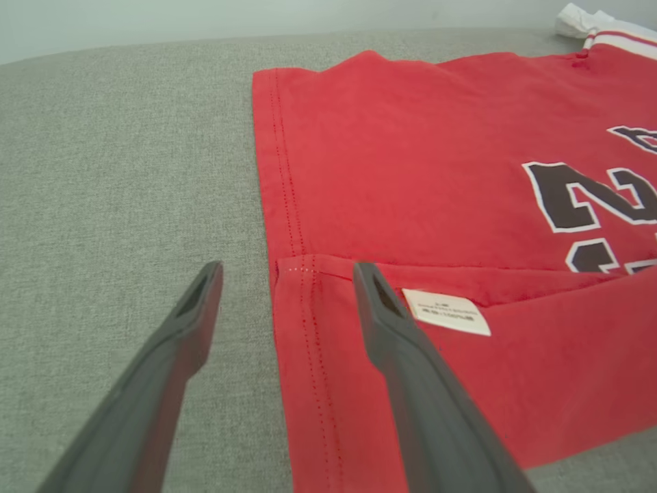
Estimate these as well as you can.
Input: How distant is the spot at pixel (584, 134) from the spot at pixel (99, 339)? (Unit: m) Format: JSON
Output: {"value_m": 0.292}
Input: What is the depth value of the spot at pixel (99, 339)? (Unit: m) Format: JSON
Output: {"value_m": 0.138}
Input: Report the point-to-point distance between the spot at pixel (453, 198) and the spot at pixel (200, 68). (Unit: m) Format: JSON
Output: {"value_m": 0.197}
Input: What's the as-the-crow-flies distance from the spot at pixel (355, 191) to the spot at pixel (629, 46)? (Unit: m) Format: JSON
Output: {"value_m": 0.250}
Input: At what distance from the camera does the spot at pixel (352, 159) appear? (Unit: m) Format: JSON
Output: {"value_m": 0.191}
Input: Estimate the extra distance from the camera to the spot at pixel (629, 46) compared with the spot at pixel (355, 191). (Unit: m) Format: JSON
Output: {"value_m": 0.076}
